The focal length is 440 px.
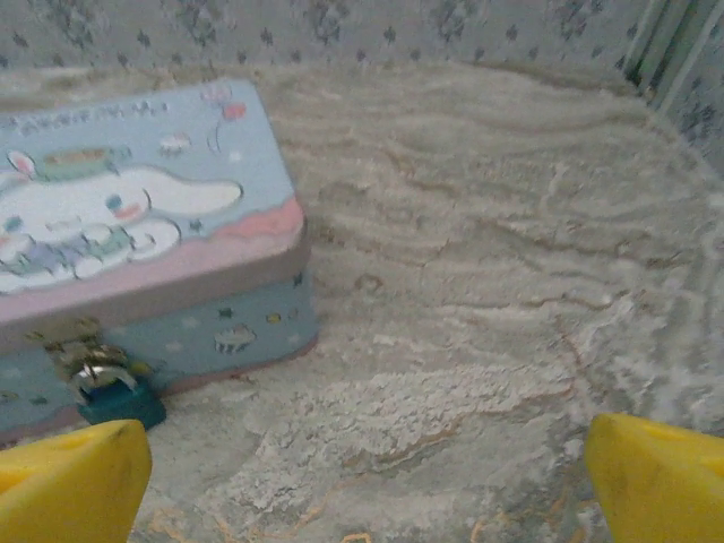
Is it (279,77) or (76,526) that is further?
(279,77)

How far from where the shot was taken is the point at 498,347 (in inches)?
8.29

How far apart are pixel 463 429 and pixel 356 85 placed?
303 mm

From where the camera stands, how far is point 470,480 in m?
0.172

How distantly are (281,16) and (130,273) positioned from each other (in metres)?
0.345

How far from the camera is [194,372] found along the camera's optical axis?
189mm

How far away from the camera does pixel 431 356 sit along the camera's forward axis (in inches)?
8.18

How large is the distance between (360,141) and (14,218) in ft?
0.723

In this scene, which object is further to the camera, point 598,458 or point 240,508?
point 240,508

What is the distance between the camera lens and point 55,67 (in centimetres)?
42.7

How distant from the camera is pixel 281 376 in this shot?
0.661 feet

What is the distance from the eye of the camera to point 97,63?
41.2 cm

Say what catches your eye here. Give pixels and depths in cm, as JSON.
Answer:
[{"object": "padlock", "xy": [110, 387], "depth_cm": 16.8}, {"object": "pale blue cartoon-printed tin", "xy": [147, 215], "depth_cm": 16.2}]

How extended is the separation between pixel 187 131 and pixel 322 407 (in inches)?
5.36

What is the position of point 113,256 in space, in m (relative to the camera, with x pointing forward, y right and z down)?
(0.149, -0.085, -0.005)

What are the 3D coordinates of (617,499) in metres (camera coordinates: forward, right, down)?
(0.085, 0.049, 0.044)

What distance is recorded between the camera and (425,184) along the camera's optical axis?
291 millimetres

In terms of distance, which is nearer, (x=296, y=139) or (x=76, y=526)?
(x=76, y=526)
